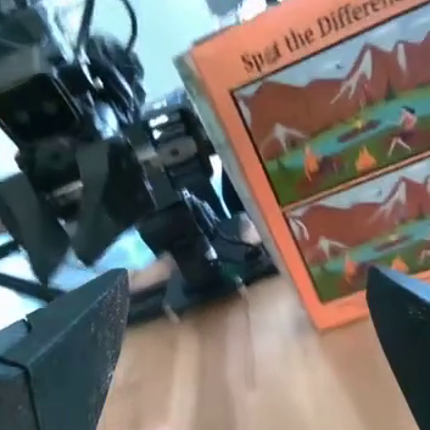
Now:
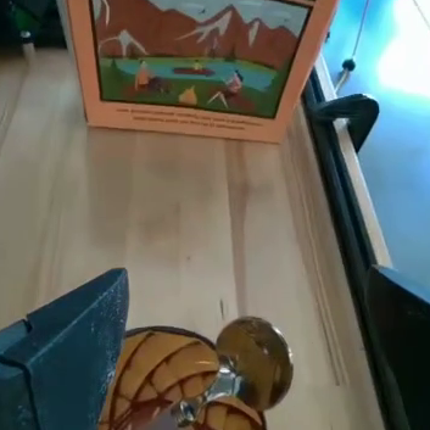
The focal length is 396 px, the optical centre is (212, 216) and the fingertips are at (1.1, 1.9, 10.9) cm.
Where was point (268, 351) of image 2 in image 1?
out of view
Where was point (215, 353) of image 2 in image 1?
out of view
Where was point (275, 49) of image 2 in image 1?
out of view
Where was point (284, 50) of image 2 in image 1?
out of view
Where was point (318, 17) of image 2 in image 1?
out of view
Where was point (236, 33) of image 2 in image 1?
[417, 195]
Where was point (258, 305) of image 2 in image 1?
out of view
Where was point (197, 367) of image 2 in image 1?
out of view
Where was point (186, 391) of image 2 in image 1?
out of view
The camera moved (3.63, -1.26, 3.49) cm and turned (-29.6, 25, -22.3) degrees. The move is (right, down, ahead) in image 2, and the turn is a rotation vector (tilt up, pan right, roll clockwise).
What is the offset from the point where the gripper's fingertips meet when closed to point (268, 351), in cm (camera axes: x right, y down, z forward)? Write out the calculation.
Same point in image 1: out of view, so can't triangulate
Estimated depth ≈ 13.6 cm
Right of the camera = (x - centre x) × depth / focal length = (268 - 212) × 13.6 / 396 = 1.9 cm
Down from the camera = (y - centre y) × depth / focal length = (351 - 216) × 13.6 / 396 = 4.6 cm
From the fingertips = (right, down, depth) - fingertips = (1.9, 4.6, 13.6) - (1.1, 1.9, 10.9) = (0.8, 2.7, 2.7) cm
Is that point where the fingertips would close? no
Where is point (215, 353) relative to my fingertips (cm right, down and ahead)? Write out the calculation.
Same point in image 1: out of view, so can't triangulate
Estimated depth ≈ 17.4 cm
Right of the camera = (x - centre x) × depth / focal length = (215 - 212) × 17.4 / 396 = 0.1 cm
Down from the camera = (y - centre y) × depth / focal length = (353 - 216) × 17.4 / 396 = 6.0 cm
From the fingertips = (right, down, depth) - fingertips = (0.1, 6.0, 17.4) - (1.1, 1.9, 10.9) = (-1.0, 4.1, 6.5) cm
Is that point where the fingertips would close? no
